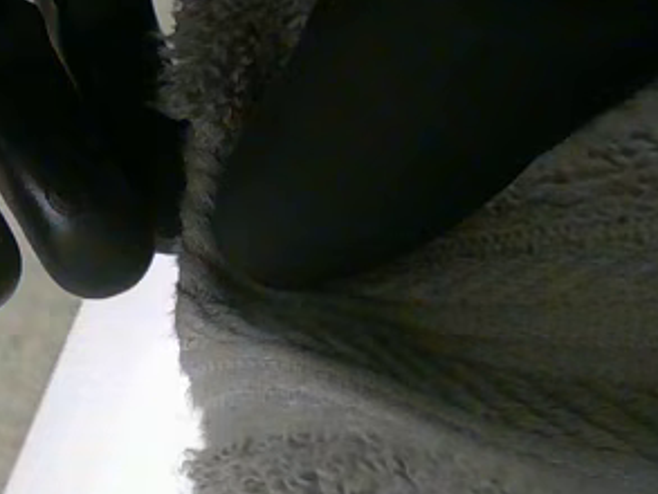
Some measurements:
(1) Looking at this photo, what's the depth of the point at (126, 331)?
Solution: 44.4 centimeters
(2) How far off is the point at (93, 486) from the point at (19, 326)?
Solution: 17.0 centimeters
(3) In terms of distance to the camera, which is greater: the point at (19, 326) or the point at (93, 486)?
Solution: the point at (19, 326)
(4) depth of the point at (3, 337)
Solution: 52.1 centimeters
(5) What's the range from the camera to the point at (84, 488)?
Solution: 39.8 centimeters
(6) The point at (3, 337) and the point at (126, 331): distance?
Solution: 12.4 centimeters
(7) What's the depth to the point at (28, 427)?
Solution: 52.8 centimeters
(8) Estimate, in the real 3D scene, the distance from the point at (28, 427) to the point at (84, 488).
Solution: 14.9 centimeters
